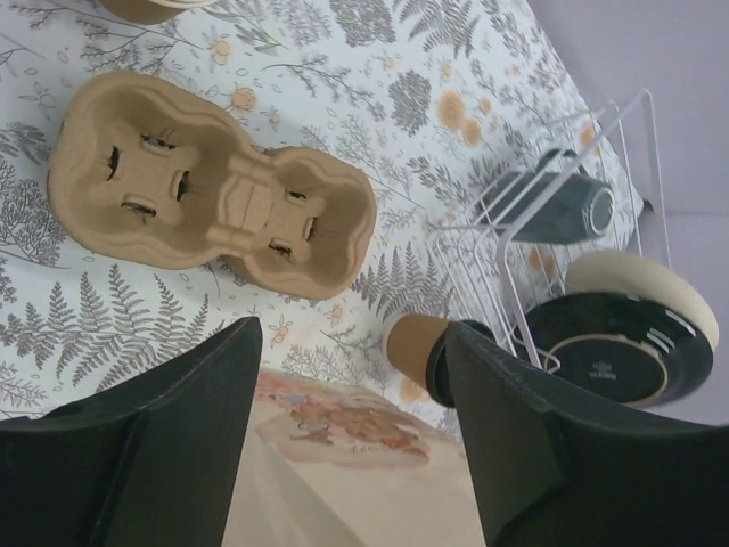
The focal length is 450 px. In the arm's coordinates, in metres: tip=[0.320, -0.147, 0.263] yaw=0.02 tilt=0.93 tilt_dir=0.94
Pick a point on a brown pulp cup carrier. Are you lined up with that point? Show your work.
Brown pulp cup carrier: at (161, 182)
Going straight down, the gripper lands at: (185, 267)
Offset right in the image ≈ 0.000 m
Offset up in the image ≈ 0.053 m
Image right, in the arm's axes = (cos(yaw), sin(yaw)) = (cos(0.02), sin(0.02)) = (1.000, 0.020)
Image up, in the arm's axes = (-sin(yaw), cos(yaw)) = (-0.020, 1.000)
Move = offset right × image right + offset up × image up = 0.000 × (1.000, 0.020) + 0.053 × (-0.020, 1.000) = (-0.001, 0.053) m
Target = tip + move = (0.320, -0.147) + (-0.001, 0.053) = (0.319, -0.094) m
Distance to move = √((-0.001)² + 0.053²) = 0.053 m
Lined up (within 0.02 m)? 0.053 ≥ 0.02, so no
